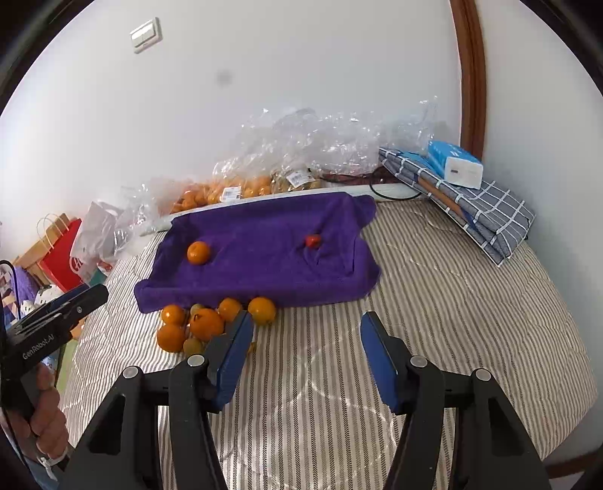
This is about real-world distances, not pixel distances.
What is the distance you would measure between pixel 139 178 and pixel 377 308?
71.4cm

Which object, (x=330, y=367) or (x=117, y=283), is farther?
(x=117, y=283)

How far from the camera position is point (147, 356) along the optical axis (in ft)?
0.828

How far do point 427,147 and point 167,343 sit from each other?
0.640 m

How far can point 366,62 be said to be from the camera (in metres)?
0.383

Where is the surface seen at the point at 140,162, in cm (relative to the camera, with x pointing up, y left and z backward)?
(27.2, 47.8, -50.7)

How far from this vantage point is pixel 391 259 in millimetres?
321

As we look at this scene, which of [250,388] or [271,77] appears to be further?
[271,77]

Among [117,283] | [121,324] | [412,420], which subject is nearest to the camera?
[412,420]

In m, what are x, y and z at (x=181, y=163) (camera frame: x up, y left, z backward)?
(0.252, 0.339, -0.530)

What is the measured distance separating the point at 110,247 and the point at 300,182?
592mm

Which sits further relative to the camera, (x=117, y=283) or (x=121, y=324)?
(x=117, y=283)

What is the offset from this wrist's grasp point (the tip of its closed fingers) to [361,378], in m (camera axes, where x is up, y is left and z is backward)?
(-0.087, -0.056, -0.080)

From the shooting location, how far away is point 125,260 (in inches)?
17.17

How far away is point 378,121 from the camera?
44.1cm

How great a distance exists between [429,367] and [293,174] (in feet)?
1.496

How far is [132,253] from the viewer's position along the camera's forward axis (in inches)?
17.64

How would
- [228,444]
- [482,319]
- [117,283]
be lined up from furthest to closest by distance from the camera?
[117,283] → [482,319] → [228,444]

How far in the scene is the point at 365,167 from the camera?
15.80 inches

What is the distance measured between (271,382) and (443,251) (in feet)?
0.989

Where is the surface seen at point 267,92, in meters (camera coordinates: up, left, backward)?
(0.379, 0.090, -0.435)

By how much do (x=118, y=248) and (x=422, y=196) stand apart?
2.003 feet

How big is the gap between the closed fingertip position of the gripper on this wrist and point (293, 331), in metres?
0.144

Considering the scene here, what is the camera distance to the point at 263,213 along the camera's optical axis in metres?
0.428

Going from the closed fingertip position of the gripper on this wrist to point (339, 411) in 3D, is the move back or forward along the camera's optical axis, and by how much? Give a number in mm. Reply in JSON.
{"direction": "forward", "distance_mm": 58}

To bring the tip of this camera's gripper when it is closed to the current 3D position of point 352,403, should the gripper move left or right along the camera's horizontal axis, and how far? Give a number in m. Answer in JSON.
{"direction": "right", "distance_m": 0.044}

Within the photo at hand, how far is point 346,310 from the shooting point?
0.273 meters
